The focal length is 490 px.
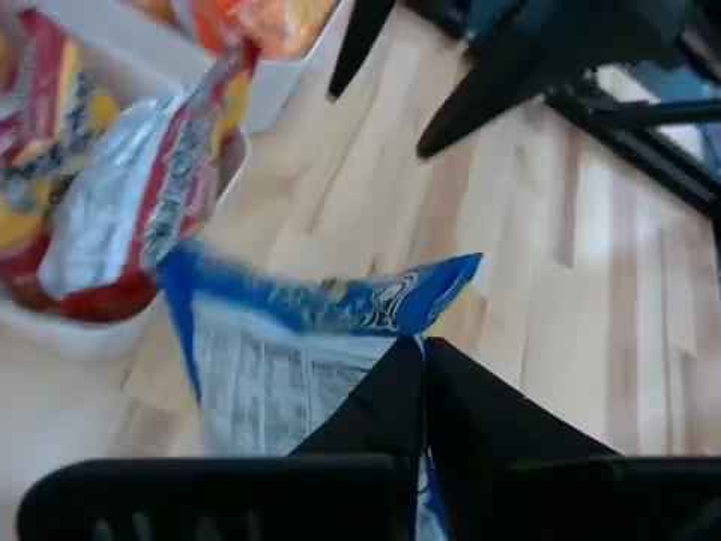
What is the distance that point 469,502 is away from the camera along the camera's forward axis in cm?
7.1

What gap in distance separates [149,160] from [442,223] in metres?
0.299

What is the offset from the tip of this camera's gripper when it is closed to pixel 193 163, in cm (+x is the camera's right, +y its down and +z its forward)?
(-8.2, -6.4, 9.1)

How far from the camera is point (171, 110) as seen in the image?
224mm

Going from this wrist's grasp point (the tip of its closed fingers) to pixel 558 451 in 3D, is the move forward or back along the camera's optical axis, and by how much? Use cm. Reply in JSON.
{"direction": "back", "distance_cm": 5.1}

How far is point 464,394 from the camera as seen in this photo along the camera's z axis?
0.075 m

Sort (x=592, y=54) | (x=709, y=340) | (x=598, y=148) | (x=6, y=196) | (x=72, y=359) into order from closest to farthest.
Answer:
(x=592, y=54) → (x=6, y=196) → (x=72, y=359) → (x=709, y=340) → (x=598, y=148)

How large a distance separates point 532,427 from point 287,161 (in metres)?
0.361

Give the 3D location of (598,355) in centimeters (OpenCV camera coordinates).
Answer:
(23.5, 8.4, 47.0)

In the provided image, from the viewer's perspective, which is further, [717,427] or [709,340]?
[709,340]

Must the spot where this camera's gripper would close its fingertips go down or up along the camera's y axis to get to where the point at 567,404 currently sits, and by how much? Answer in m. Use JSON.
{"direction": "down", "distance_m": 0.099}

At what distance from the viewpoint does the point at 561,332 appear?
0.459m

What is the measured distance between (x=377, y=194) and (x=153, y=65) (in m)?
0.197

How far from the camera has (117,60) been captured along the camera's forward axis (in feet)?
0.835

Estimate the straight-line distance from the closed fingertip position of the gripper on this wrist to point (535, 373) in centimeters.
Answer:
35.0

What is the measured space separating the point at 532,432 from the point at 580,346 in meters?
0.448

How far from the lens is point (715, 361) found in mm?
558

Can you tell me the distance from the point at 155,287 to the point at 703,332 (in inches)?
24.73

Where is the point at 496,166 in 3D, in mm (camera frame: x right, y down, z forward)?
(148, -113, 525)

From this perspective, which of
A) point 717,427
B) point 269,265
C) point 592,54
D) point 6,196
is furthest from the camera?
point 717,427

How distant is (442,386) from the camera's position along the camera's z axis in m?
0.083

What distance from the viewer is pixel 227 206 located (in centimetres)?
35.7

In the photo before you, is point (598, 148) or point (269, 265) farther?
point (598, 148)

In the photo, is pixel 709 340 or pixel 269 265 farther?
pixel 709 340

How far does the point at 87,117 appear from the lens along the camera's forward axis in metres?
0.232

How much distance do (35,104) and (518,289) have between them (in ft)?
1.284

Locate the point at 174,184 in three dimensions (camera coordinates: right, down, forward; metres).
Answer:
(-0.073, -0.034, 0.194)
